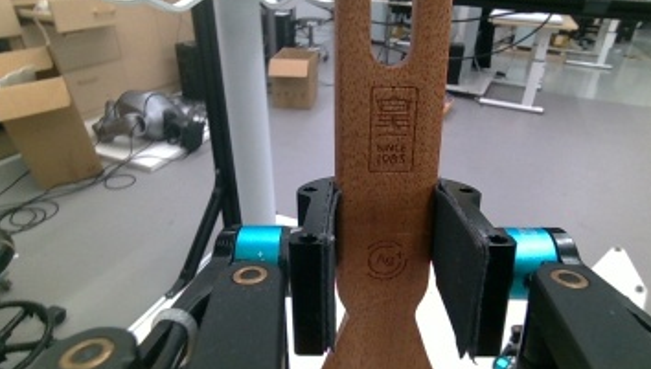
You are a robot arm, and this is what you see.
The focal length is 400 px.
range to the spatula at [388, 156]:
9.5 cm.
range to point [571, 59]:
463.7 cm.
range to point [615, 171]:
218.3 cm.
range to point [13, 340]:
118.9 cm.
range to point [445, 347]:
49.4 cm.
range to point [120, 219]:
180.3 cm.
